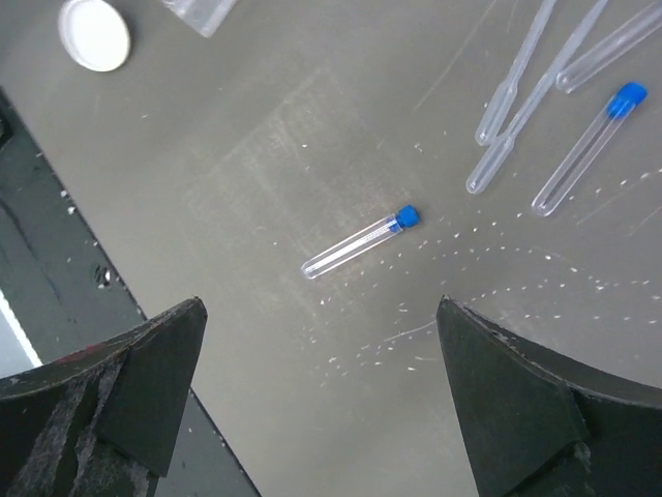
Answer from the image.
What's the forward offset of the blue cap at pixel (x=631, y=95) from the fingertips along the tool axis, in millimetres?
approximately 128 millimetres
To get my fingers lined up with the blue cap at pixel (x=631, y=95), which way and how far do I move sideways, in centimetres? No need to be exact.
right by 17 centimetres
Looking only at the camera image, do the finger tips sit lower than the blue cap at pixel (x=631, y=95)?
yes
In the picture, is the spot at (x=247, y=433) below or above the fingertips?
below
